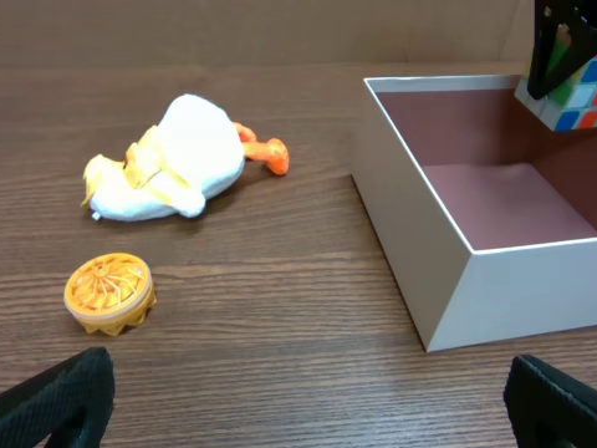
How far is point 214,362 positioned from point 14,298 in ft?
0.491

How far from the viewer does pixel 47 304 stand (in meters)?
0.275

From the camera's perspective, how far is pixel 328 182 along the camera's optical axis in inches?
14.83

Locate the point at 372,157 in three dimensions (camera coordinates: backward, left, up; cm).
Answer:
(-31.5, -5.8, 5.2)

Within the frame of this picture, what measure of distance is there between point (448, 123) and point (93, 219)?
0.312m

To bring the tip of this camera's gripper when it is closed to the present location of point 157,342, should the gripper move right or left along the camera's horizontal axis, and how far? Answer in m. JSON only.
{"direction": "left", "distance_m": 0.090}

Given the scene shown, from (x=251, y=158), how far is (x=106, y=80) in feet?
0.986

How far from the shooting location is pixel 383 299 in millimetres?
280

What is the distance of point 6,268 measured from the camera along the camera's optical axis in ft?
0.974

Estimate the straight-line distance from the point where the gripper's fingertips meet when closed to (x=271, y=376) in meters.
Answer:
0.155

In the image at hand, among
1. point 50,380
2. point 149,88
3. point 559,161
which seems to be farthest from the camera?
point 149,88

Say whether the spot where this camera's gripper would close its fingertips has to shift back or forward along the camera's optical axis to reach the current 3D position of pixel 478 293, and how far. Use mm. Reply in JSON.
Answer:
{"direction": "forward", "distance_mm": 115}

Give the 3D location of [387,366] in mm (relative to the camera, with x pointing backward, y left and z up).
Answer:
(-243, -54, -87)

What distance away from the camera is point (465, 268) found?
19.4 centimetres

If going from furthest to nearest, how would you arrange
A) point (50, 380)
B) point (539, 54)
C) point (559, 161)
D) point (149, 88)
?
point (149, 88) > point (559, 161) > point (539, 54) > point (50, 380)

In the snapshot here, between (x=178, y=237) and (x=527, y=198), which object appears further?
(x=527, y=198)

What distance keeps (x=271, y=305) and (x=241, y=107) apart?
11.27 inches

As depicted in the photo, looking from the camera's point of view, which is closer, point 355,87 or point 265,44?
point 355,87

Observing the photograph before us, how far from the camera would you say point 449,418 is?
0.220 meters

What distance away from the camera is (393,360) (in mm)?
246

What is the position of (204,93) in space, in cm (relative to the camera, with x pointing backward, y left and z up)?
(-50.4, 11.6, 16.1)

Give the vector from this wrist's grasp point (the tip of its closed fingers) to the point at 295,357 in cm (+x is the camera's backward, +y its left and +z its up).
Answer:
(-15.2, 0.4, -4.8)

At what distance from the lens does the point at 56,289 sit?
28.3 centimetres

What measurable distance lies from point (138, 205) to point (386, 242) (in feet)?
0.619

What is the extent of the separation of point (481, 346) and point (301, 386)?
11.8cm

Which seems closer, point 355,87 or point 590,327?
point 590,327

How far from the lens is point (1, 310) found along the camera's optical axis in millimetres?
270
